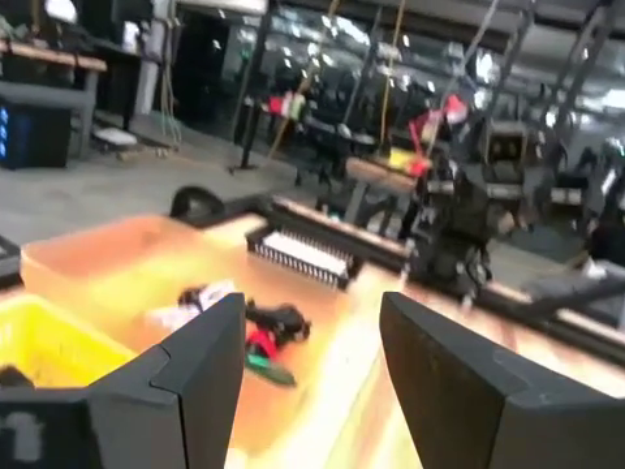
Looking at this photo, what's the depth of the surface at (x=418, y=341)?
(A) 0.09 metres
(B) 0.04 metres
A
what depth is the surface at (x=43, y=78) at
(A) 6.10 metres
(B) 2.97 metres
B
how far away is the surface at (x=149, y=159) from the camera in this shot
(A) 4.16 metres
(B) 1.25 metres
(C) 2.78 metres
(D) 1.86 metres
A
Nearer to camera: the surface at (x=526, y=377), or the surface at (x=287, y=102)?
(A) the surface at (x=287, y=102)
(B) the surface at (x=526, y=377)
B
Between the surface at (x=287, y=102) and the surface at (x=149, y=159), what's the distance?
(A) 2.81 metres
(B) 0.91 metres
(C) 1.60 metres
C
How much is the distance from the surface at (x=57, y=368) to the surface at (x=418, y=341)?
(A) 0.28 metres
(B) 1.35 metres
(C) 0.62 metres
A
